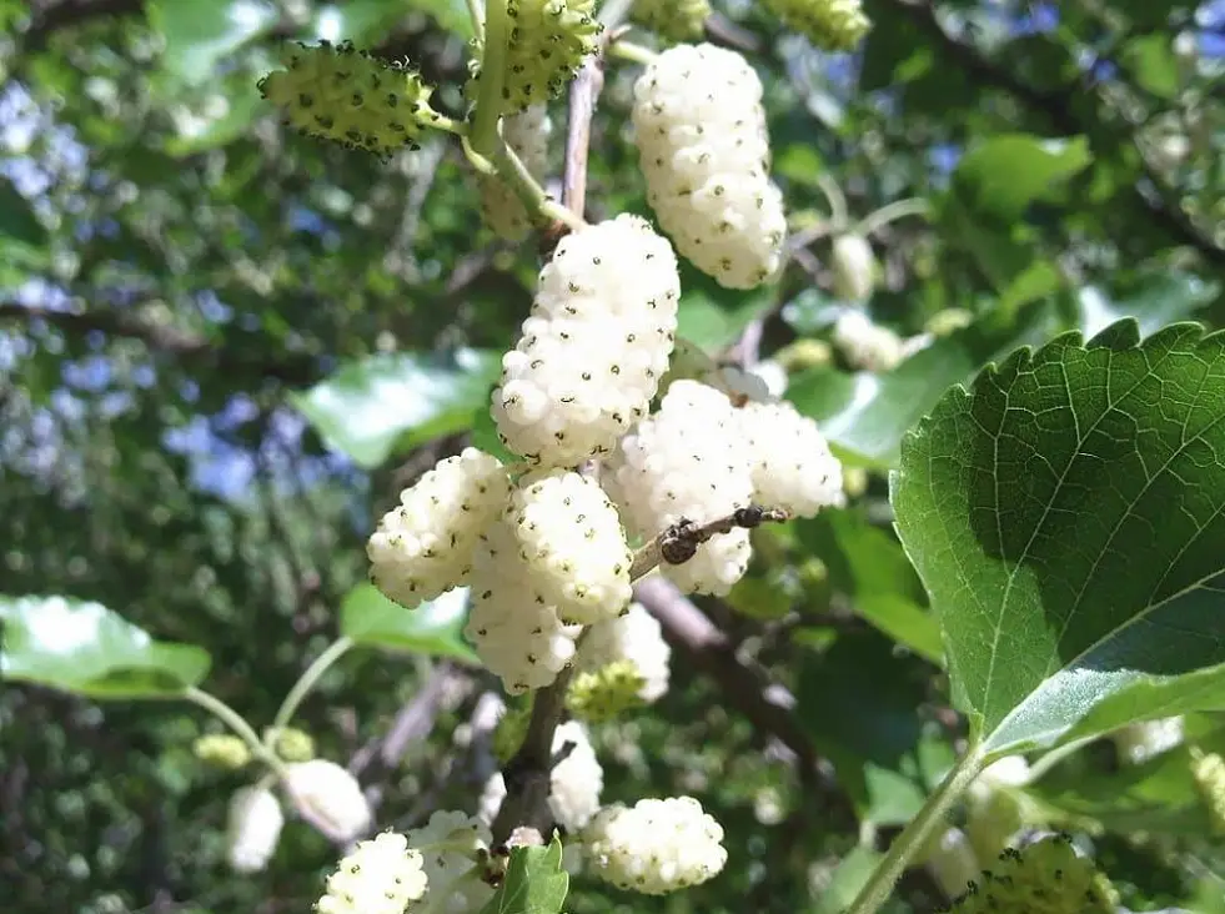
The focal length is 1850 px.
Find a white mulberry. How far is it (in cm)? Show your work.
Pixel: (590, 345)
Edges: (537, 462), (644, 220)
Apparent size = √((644 − 537)² + (462 − 220)²) = 265 px
Actual size ≈ 2.4 cm
Distance = focal length × actual size / apparent size = 1850 × 2.4 / 265 = 16.8 cm
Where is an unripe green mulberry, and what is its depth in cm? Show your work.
Pixel: (351, 98)
Edges: (265, 76), (437, 122)
Apparent size = √((437 − 265)² + (122 − 76)²) = 178 px
Actual size ≈ 1.7 cm
Distance = focal length × actual size / apparent size = 1850 × 1.7 / 178 = 17.7 cm
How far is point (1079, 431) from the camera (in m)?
0.19
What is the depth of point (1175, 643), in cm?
18.5
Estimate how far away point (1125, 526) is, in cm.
18.6
